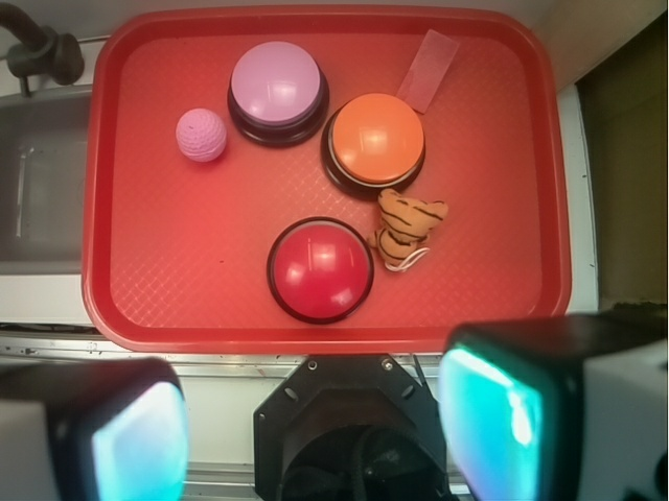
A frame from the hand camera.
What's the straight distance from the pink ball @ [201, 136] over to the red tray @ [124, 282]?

13.9cm.

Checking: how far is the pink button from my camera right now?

26.3cm.

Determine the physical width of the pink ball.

3.9cm.

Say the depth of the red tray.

28.7cm.

